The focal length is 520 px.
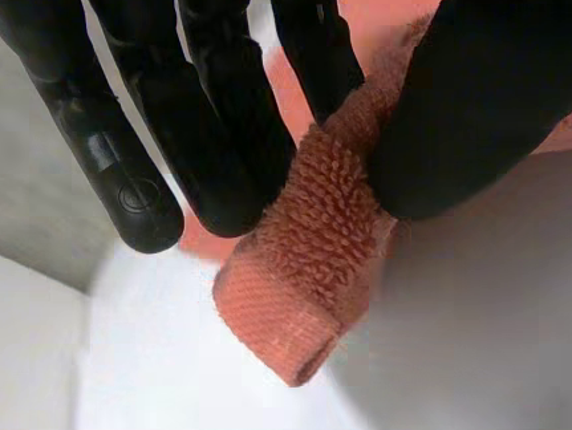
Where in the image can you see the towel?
[304,270]

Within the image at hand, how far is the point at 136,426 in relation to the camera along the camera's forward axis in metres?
0.323

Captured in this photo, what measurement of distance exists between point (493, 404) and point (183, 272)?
286 millimetres

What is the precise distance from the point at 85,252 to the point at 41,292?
85mm

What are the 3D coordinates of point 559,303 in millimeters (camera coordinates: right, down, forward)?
(78, 25, 147)

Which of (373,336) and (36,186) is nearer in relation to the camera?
(373,336)

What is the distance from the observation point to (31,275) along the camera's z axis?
0.613 meters

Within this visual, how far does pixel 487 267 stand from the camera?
173 mm

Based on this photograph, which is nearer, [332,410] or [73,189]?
[332,410]

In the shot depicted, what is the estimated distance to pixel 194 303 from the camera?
0.351 meters

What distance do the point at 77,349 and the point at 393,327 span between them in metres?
0.426

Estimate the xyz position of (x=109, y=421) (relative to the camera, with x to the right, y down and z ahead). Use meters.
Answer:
(-0.127, 0.148, 0.365)

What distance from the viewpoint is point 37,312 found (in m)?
0.545

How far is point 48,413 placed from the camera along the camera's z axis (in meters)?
0.414

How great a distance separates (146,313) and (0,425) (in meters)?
0.132

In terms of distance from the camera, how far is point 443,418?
0.513ft

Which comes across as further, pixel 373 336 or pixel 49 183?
pixel 49 183

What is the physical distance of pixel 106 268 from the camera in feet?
2.068
